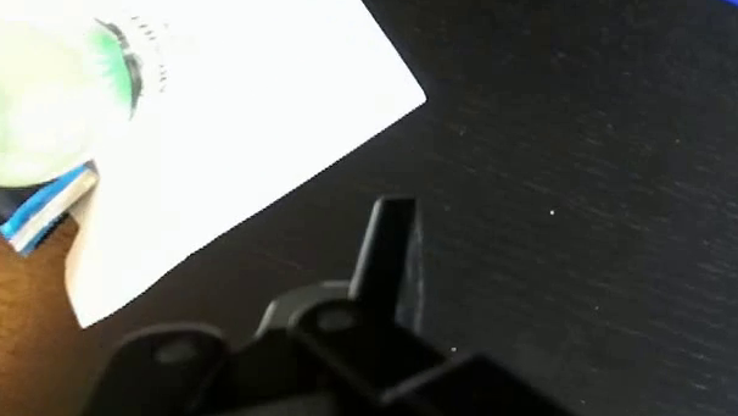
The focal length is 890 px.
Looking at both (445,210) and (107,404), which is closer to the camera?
(107,404)

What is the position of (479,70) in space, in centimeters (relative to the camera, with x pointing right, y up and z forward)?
(4.1, 5.2, 33.1)

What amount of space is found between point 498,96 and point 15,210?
0.187 meters

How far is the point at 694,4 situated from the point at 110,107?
7.98 inches

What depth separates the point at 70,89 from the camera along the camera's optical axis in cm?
24.7

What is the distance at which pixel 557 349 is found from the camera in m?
0.364

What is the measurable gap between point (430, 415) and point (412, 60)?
0.253 meters

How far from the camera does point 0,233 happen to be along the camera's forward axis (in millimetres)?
382

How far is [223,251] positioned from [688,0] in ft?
0.672

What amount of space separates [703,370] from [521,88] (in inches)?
5.48

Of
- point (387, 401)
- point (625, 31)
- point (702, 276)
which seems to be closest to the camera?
point (387, 401)

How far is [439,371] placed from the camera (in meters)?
0.100

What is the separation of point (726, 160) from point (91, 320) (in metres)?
0.246

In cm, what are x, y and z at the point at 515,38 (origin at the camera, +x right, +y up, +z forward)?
(5.5, 6.3, 32.5)

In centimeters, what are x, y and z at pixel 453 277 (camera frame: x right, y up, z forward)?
(3.4, -2.8, 36.0)

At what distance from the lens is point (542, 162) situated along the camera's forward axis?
1.113 ft

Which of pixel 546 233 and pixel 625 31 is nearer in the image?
pixel 625 31

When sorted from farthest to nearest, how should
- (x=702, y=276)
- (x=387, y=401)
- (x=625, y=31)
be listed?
(x=702, y=276) > (x=625, y=31) > (x=387, y=401)

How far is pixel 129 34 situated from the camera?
1.106ft

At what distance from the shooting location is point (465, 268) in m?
0.358

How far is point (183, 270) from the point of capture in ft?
1.228

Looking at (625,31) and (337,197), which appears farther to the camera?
(337,197)

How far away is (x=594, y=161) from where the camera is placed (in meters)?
0.336
